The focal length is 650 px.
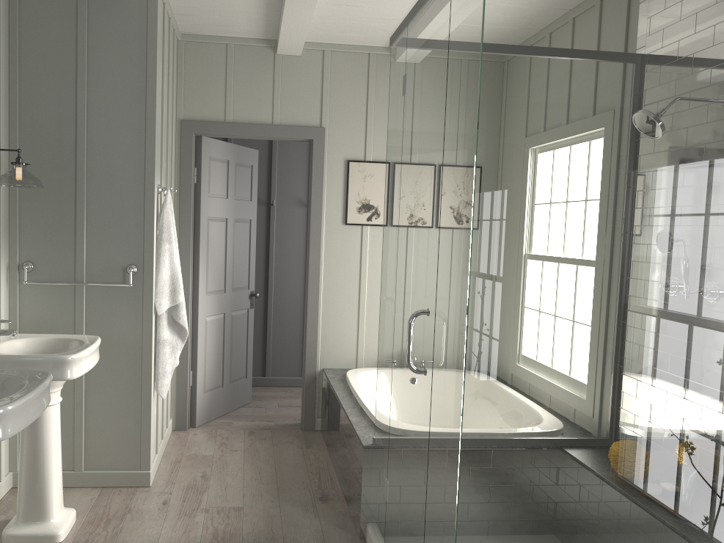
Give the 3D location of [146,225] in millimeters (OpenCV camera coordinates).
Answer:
(-1173, -250, 3458)

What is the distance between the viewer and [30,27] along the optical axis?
3.30m

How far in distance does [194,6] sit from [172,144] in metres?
0.87

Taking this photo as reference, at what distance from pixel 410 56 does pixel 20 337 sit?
7.41ft

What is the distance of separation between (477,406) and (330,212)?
295cm

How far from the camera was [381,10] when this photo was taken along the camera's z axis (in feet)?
12.7

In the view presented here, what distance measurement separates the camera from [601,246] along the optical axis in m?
1.92

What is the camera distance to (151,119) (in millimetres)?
3425

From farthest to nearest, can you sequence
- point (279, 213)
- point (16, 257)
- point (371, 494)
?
point (279, 213) → point (16, 257) → point (371, 494)

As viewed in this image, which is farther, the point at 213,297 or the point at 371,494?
the point at 213,297

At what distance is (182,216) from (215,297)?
68 cm

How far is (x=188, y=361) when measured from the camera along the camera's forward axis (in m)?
4.53

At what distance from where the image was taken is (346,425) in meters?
3.59

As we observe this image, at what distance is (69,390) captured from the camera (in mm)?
3451

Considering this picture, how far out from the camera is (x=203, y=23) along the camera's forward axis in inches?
164

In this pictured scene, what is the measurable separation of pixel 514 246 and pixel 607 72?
55 centimetres

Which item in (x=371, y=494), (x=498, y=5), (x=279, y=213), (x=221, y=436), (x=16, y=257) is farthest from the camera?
(x=279, y=213)

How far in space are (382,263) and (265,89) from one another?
2.09m

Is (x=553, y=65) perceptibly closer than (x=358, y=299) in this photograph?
Yes

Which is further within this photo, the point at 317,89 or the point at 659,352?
the point at 317,89

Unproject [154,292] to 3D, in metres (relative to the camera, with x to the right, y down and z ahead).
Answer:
(-1.15, 0.12, 3.52)

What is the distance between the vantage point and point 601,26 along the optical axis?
1.87 m

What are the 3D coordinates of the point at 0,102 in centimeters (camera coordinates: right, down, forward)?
(-182, -85, 315)
